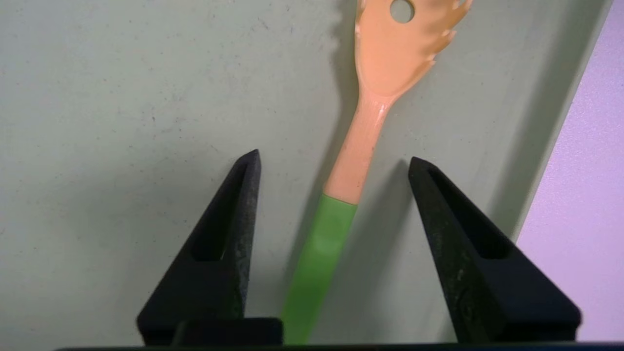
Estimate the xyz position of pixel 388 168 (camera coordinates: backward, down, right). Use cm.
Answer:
(-12.9, -0.4, 3.2)

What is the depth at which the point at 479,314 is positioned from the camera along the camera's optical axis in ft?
0.25

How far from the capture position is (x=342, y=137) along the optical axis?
12.7cm

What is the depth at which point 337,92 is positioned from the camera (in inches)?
4.90

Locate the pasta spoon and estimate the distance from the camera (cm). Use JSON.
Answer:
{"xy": [363, 142], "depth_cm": 11.5}

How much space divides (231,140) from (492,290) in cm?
10.0

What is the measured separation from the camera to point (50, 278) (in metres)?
0.13

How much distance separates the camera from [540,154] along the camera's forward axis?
130 millimetres

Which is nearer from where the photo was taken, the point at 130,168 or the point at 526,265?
the point at 526,265

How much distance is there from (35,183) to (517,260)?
0.17 meters

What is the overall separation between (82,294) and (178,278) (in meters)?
0.09

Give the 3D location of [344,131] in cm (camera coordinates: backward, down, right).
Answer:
(-12.7, -1.9, 1.3)

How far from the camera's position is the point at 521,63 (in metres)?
0.13

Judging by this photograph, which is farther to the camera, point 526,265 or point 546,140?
point 546,140

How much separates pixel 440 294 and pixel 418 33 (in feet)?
0.35

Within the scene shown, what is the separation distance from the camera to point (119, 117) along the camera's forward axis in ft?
0.40

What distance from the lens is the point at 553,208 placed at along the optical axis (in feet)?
0.45
